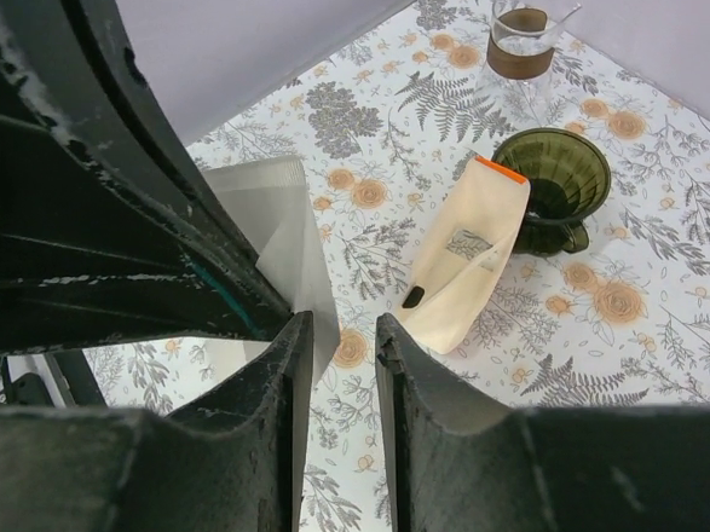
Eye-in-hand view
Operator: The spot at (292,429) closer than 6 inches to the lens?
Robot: yes
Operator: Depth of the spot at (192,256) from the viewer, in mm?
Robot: 116 millimetres
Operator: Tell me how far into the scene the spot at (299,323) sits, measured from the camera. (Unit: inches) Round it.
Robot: 5 inches
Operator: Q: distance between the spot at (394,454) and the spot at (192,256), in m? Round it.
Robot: 0.07 metres
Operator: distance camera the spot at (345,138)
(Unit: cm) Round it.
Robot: 59 centimetres
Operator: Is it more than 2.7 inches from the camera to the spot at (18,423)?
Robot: no
